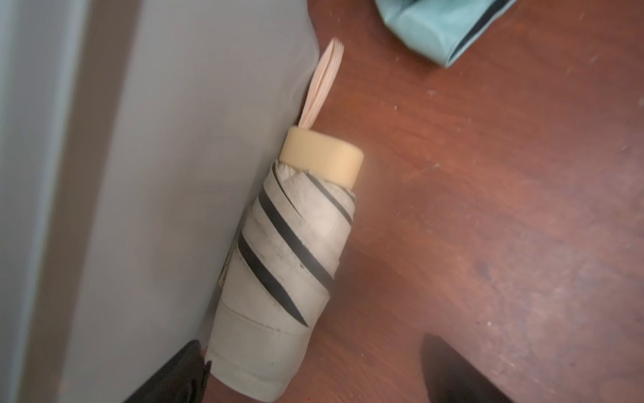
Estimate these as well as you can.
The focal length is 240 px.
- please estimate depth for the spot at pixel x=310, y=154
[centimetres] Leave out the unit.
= 14.5
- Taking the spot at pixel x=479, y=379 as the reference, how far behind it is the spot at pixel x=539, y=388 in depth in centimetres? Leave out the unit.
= 6.4
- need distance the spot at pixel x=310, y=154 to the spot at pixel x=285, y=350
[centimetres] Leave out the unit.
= 11.0
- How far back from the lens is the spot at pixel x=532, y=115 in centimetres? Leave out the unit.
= 13.5
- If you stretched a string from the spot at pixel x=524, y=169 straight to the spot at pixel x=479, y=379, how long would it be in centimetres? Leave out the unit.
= 11.4
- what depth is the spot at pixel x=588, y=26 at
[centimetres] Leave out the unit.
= 12.6
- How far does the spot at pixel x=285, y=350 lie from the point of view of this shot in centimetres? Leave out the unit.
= 14.2
